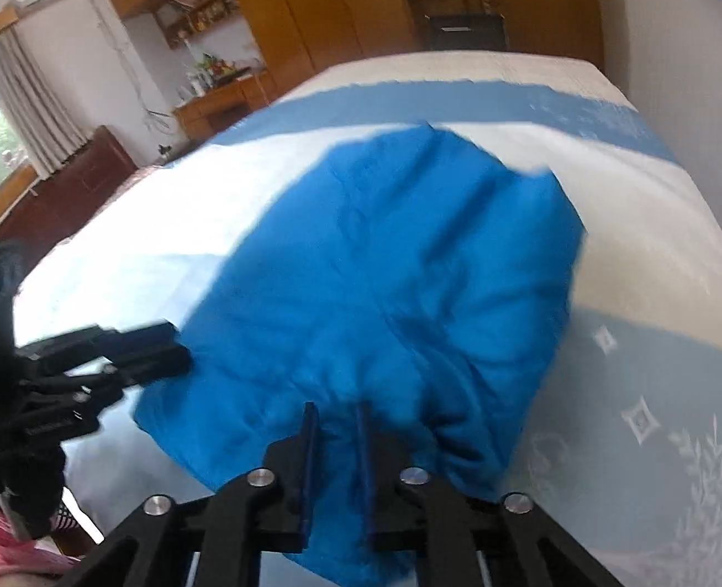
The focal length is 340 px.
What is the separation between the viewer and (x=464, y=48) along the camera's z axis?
4.739 ft

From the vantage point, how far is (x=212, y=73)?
8.233 feet

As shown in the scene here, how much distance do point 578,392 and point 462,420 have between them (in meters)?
0.12

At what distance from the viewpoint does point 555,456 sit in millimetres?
158

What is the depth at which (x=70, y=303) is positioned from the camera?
46.2cm

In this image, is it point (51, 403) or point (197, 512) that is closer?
point (197, 512)

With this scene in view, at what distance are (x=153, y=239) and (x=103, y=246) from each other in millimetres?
222

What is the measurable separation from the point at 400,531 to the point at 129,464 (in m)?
0.28

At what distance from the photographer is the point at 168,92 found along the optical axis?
232.0 cm

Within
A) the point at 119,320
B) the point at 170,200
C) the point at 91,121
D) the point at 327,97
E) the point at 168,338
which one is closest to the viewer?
the point at 168,338

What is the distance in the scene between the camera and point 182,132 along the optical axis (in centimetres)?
256.7

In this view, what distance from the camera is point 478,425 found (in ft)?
0.39

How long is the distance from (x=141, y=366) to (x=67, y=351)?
5.3cm

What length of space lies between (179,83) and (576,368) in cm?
350.5

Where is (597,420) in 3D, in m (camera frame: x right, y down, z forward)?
(0.149, 0.074, 0.163)

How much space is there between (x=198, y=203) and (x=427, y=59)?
2.782 ft

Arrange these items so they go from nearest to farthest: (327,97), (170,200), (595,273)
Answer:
(595,273) → (170,200) → (327,97)

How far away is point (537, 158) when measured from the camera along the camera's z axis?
363 mm

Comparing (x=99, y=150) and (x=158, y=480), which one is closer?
(x=158, y=480)

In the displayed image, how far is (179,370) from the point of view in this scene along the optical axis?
0.567 feet

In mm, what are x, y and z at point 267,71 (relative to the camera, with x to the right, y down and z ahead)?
(-646, -1652, 2045)

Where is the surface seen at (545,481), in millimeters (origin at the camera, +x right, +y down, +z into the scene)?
(108, 103, 150)

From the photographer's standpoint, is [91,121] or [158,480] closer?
[158,480]
